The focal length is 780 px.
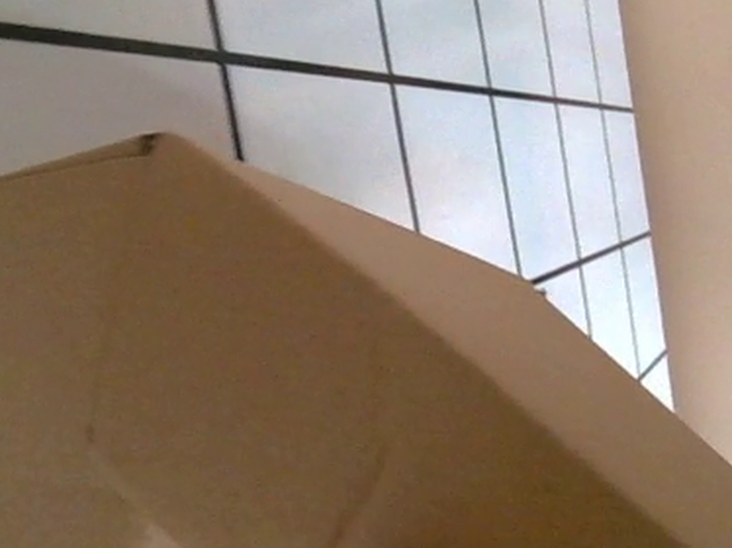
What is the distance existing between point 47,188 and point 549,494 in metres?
0.092

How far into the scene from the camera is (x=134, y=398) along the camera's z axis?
0.114 m

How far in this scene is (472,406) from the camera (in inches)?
3.43

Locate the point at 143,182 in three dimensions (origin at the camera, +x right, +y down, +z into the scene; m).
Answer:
(-0.033, -0.013, 0.115)

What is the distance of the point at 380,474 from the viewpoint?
0.091m

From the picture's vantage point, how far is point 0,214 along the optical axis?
13.4 centimetres

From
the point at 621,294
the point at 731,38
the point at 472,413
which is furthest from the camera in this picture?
the point at 731,38

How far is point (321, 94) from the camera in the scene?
0.894ft

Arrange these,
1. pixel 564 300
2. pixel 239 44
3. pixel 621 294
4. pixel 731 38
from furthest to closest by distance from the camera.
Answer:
pixel 731 38 > pixel 621 294 > pixel 564 300 > pixel 239 44

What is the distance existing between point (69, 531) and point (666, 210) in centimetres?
64.3

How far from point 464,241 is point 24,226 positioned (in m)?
0.247

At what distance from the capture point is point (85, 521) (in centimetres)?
11.8

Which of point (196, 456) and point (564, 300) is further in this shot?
point (564, 300)

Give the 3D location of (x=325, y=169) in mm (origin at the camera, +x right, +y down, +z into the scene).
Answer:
(-14, -36, 269)

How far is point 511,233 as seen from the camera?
40.0cm

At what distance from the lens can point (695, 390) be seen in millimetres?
683

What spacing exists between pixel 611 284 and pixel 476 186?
213 mm

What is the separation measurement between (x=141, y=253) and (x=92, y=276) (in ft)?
0.037

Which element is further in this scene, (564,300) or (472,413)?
(564,300)

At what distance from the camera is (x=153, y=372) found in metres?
0.112

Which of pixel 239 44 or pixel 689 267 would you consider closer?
pixel 239 44

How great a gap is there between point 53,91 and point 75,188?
0.070 m

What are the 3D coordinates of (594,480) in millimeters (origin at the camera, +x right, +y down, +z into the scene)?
(24, 22, 80)
